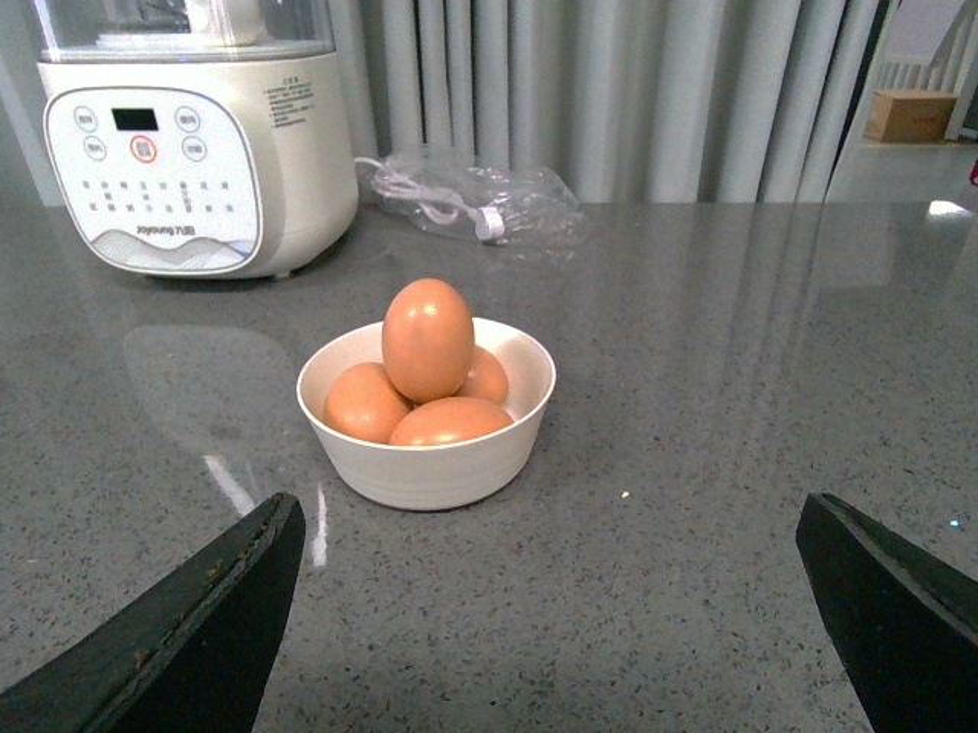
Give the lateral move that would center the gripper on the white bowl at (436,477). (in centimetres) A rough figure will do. 3 centimetres to the left
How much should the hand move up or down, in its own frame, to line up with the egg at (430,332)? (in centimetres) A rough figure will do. 4 centimetres down
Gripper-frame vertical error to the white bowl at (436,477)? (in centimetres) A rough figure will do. 9 centimetres down
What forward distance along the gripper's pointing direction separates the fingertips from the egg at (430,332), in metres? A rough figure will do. Approx. 0.16 metres
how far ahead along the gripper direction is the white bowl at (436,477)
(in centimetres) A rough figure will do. Approx. 12 centimetres
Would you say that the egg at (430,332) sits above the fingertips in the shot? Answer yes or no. Yes
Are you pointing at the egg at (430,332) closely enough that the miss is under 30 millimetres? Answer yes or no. No
